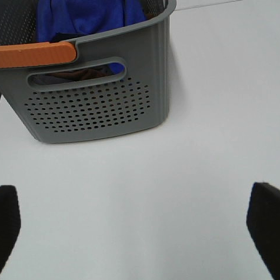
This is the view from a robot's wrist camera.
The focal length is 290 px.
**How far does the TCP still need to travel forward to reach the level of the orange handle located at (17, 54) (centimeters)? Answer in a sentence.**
Measured along the approach axis, the fingertips are short of the orange handle located at (17, 54) by 22.2 centimeters.

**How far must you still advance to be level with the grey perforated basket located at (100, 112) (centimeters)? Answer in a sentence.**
Moving straight along its axis, the tool tip reaches the level of the grey perforated basket located at (100, 112) after 28.8 centimeters.

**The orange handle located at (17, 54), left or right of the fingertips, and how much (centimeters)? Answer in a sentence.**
Lining my fingers up with the orange handle located at (17, 54) takes a sideways move of 12.1 centimeters left.

